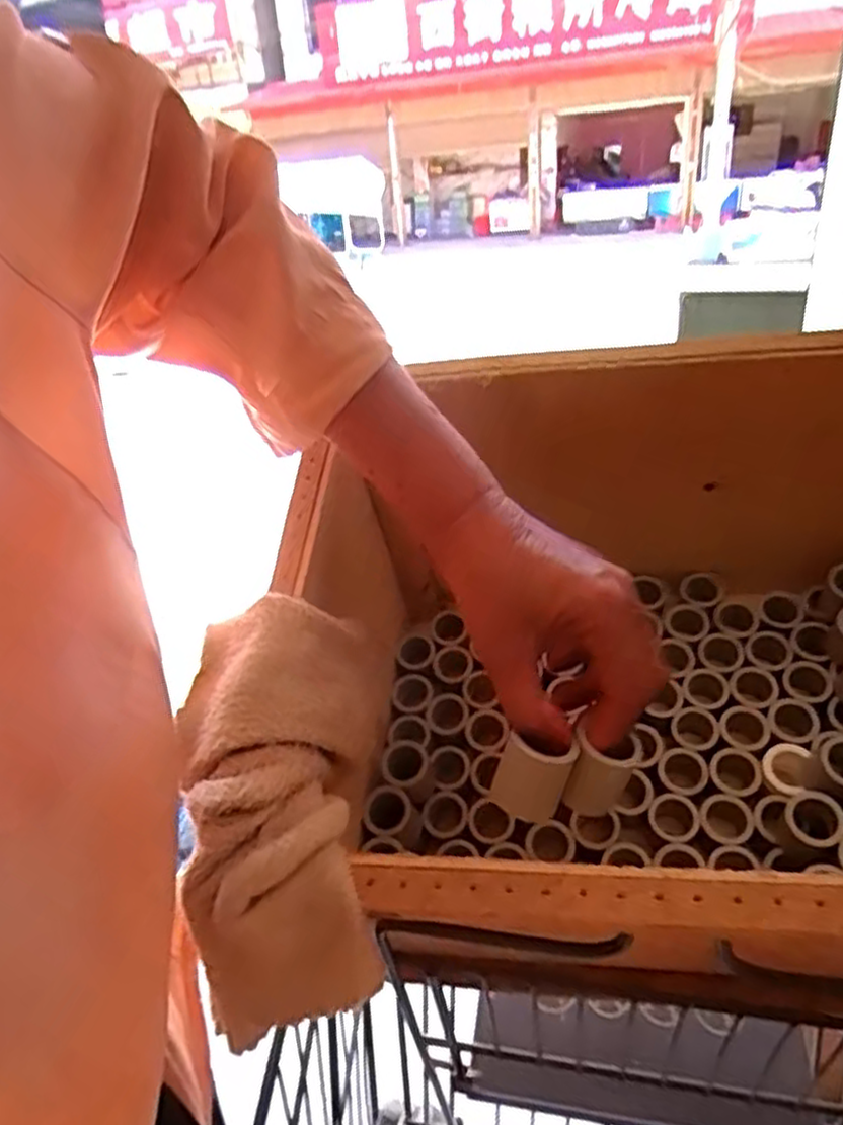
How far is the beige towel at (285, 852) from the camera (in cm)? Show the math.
Opposite edges: (270, 593), (262, 1038)
Actual size ≈ 19.5 cm
Size in pixels = √((270 - 262)² + (1038 - 593)²) = 445 px
Focal length ≈ 750 px
Distance from the camera = focal length · actual size / size in pixels = 750 · 19.5 / 445 = 32.9 cm
